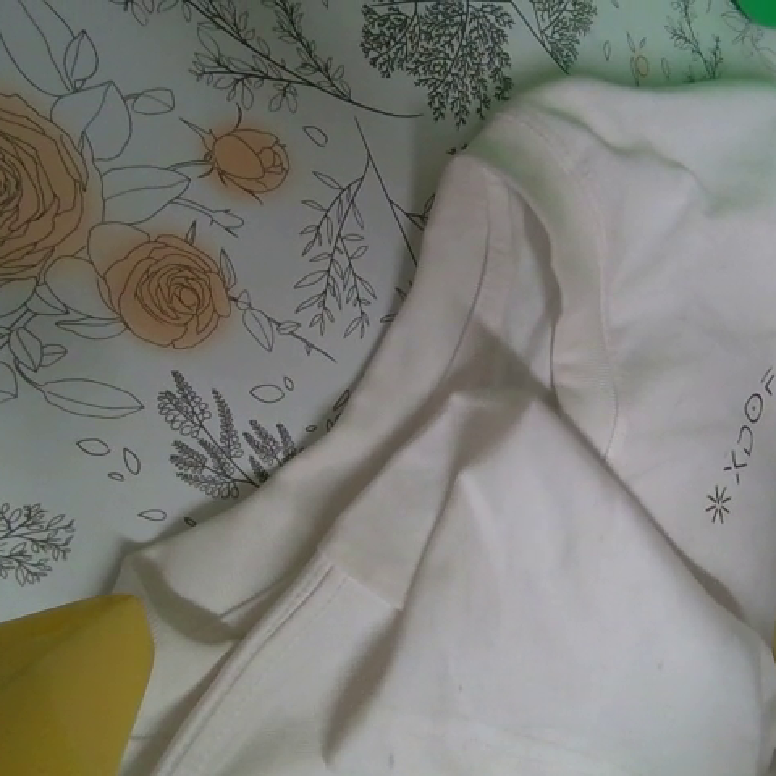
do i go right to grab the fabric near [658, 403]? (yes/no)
Yes.
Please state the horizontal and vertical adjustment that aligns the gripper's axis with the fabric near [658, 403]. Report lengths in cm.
8.3 centimetres right and 4.5 centimetres down.
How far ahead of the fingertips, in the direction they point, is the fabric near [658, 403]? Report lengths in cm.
15.9 centimetres.
